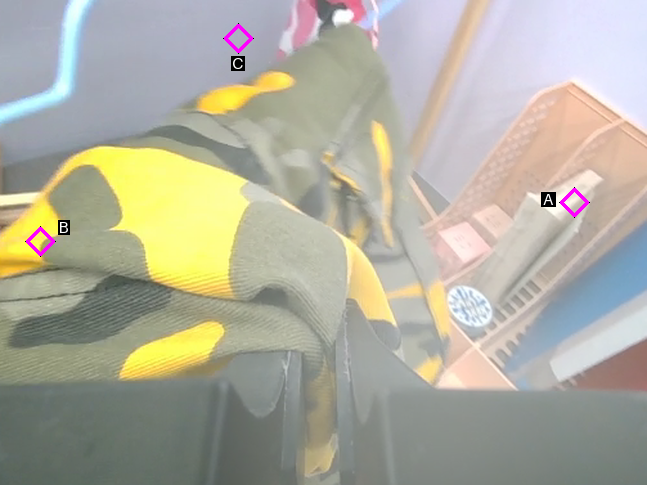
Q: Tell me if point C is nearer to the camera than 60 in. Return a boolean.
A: True
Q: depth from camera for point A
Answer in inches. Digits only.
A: 22.6
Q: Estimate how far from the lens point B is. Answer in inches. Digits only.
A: 4.4
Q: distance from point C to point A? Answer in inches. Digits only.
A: 22.0
